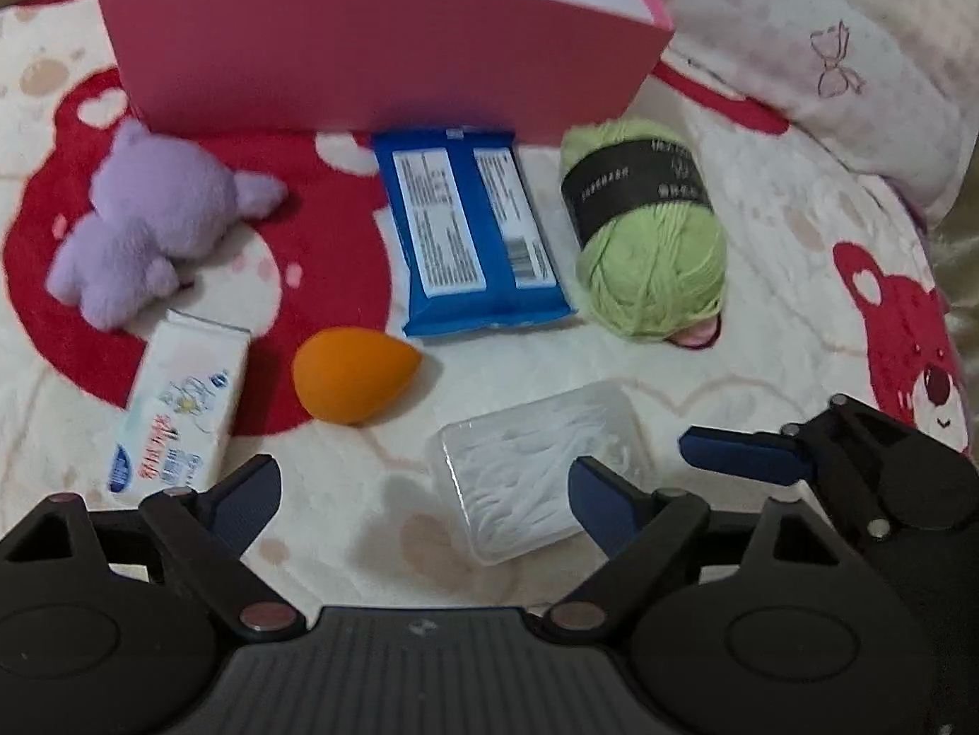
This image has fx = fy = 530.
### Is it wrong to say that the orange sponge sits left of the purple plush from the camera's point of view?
yes

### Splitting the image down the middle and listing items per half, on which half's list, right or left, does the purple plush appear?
left

